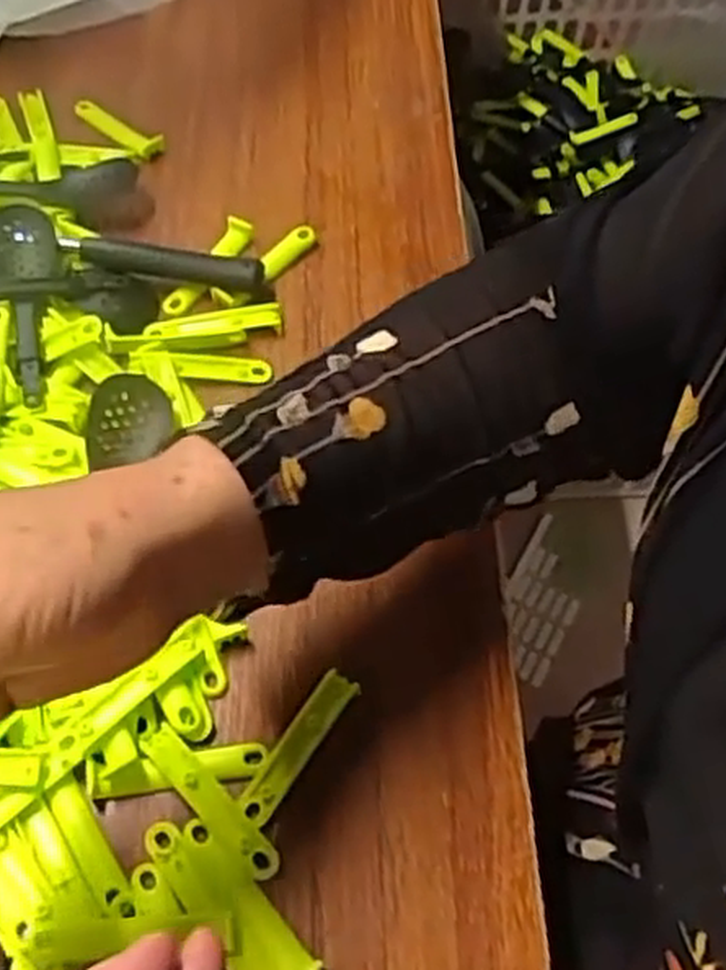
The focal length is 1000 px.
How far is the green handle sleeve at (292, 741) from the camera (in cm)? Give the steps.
Edge pixels: (345, 677), (246, 818)
Physical size: about 7.3 cm
Size in pixels = sqrt((345 - 246)^2 + (818 - 677)^2) = 172 px
Depth = focal length * physical size / size in pixels = 1000 * 7.3 / 172 = 42.4 cm
